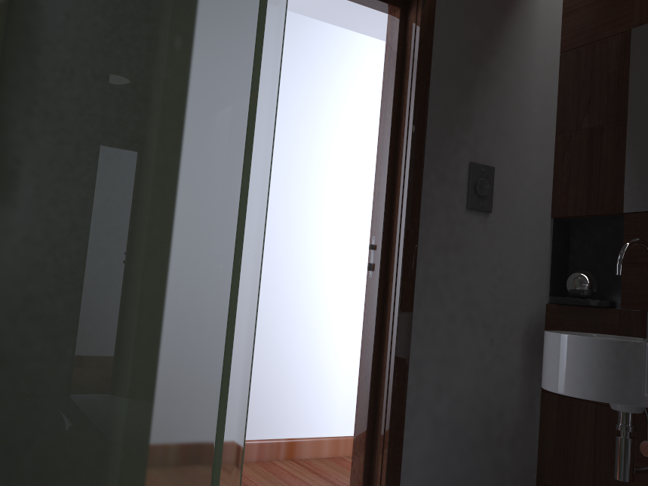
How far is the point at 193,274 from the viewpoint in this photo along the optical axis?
103 cm

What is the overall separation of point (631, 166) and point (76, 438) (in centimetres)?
192

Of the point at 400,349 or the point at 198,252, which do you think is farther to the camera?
the point at 400,349

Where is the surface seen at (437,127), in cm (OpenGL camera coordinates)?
(38, 39, -222)

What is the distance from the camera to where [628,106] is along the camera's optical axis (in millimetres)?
2225

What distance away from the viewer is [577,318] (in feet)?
7.63

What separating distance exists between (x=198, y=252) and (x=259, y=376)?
267 centimetres

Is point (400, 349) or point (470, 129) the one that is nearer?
point (400, 349)

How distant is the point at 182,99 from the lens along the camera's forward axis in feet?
3.37

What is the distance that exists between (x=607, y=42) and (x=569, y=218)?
64 centimetres

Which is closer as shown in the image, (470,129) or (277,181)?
(470,129)

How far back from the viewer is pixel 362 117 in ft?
13.0

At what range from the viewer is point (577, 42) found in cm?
245

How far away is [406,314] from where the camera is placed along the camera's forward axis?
2.14m

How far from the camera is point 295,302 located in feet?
12.2

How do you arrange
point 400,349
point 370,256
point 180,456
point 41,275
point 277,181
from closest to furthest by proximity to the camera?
point 41,275 → point 180,456 → point 400,349 → point 370,256 → point 277,181

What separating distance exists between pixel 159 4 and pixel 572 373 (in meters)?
1.42

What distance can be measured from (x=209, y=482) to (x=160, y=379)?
0.18m

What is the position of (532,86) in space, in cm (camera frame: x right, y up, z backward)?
(77, 58, -244)

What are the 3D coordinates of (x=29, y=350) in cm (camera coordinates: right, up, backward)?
(-40, -15, -92)

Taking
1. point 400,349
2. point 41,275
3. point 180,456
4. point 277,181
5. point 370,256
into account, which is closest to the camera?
point 41,275

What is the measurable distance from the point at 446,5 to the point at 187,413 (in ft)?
5.72

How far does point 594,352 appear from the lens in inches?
70.1
